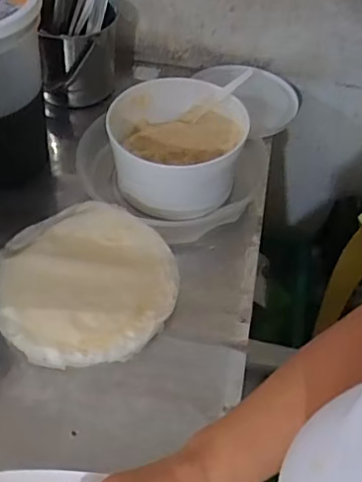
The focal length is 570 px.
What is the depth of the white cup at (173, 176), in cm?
72.1
